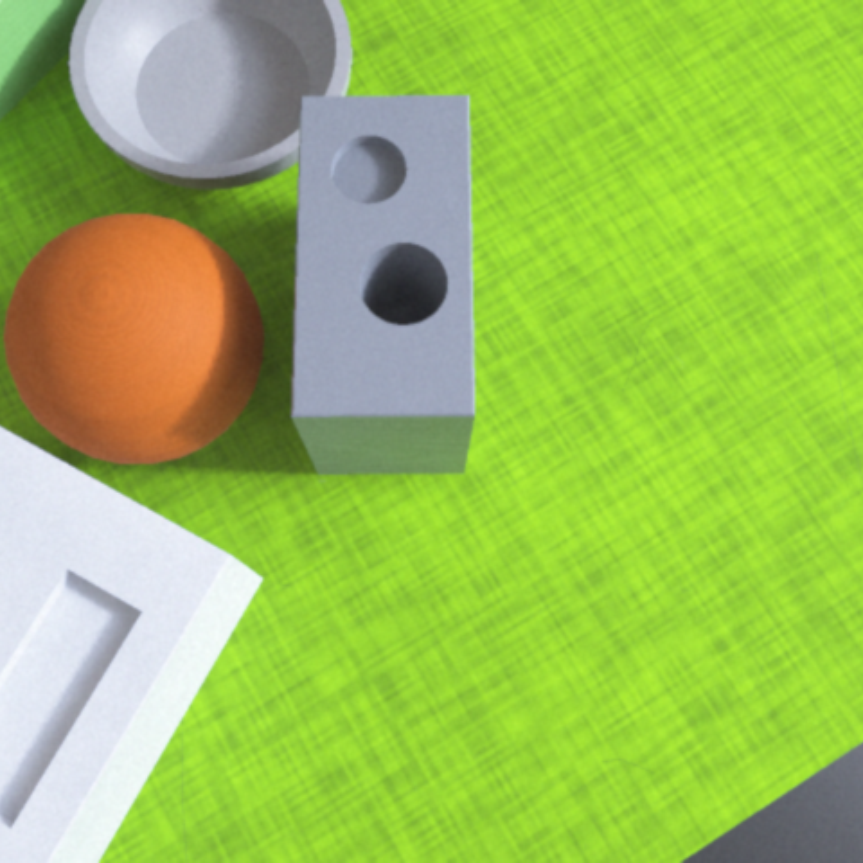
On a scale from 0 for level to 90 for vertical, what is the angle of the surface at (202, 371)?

53°

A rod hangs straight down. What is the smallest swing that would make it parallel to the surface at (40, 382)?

40°

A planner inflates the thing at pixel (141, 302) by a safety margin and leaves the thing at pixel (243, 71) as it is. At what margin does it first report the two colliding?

2.0 cm

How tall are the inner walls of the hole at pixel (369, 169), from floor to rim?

0.4 cm

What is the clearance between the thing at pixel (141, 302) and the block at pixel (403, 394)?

1.3 cm

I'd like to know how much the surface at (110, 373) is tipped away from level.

36°

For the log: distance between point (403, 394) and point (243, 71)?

14.7 cm

